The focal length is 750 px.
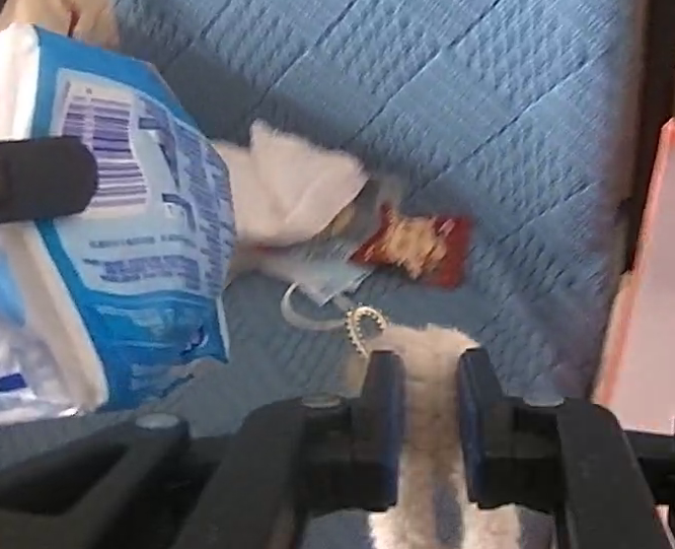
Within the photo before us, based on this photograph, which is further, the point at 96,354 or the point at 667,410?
the point at 667,410

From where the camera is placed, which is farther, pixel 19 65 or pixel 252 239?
pixel 252 239

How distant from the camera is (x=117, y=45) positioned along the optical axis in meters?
0.553

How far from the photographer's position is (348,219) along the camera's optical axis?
0.519 metres

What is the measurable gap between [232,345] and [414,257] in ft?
0.426

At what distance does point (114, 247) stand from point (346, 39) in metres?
0.312

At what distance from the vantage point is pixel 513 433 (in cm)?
9.9

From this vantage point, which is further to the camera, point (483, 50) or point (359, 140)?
point (359, 140)

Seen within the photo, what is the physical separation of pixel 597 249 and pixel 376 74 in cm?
17.9

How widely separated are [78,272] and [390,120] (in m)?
0.342

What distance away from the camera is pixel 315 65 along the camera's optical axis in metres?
0.481

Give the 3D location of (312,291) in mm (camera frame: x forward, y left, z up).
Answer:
(487, 16, -11)

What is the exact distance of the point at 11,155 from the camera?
5.47 inches

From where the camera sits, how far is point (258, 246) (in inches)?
19.70

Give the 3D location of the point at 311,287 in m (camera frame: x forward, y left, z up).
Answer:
(0.491, 0.017, -0.009)

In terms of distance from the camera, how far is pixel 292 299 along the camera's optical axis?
49.0cm

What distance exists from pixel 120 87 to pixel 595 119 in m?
0.288

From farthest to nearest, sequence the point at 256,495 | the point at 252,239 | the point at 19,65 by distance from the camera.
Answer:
1. the point at 252,239
2. the point at 19,65
3. the point at 256,495

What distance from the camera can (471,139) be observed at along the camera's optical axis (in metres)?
0.459

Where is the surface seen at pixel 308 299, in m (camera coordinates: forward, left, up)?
(0.488, 0.019, -0.016)

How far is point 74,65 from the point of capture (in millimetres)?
185

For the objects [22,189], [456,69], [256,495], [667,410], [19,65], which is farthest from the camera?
[456,69]

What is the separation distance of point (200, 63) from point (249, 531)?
492mm
